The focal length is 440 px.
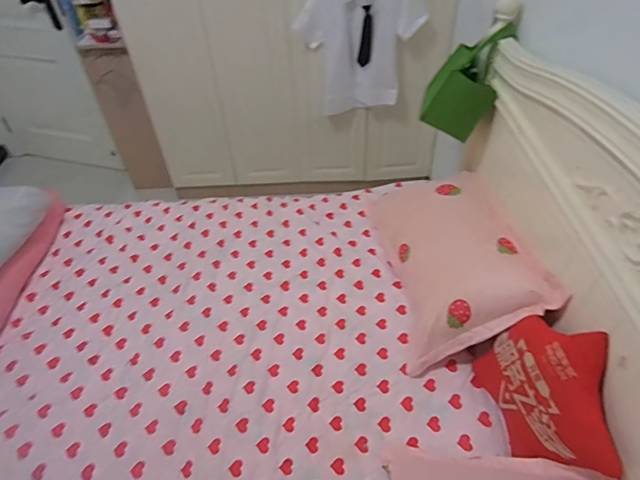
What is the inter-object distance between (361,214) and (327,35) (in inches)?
34.66

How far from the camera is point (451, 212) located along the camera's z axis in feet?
4.973

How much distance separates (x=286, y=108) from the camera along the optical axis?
2.280m

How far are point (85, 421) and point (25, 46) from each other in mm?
2132

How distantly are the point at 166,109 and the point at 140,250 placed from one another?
972 millimetres

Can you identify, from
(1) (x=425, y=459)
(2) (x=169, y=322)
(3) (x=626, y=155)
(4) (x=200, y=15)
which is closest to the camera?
(3) (x=626, y=155)

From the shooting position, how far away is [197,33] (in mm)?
2024

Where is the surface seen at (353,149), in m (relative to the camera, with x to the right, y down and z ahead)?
(0.184, -0.491, 2.409)

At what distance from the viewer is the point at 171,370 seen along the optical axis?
1.241 m

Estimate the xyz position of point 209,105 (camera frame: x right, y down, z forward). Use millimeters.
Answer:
(-557, -681, 2253)

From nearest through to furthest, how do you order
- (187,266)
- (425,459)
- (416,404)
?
(425,459) < (416,404) < (187,266)

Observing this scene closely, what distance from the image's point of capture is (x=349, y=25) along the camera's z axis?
1956mm

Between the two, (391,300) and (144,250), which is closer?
(391,300)

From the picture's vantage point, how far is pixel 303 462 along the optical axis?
41.62 inches

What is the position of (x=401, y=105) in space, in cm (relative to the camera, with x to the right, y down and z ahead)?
(41.1, -67.5, 223.5)

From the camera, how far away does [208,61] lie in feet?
6.912

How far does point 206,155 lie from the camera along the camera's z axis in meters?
2.442

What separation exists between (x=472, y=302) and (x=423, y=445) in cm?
40.0

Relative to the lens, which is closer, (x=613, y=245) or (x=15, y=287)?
(x=613, y=245)

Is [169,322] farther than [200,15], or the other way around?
[200,15]

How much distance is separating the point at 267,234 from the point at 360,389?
2.224 feet

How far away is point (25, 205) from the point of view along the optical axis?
1.592 metres

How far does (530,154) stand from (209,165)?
1.760 meters
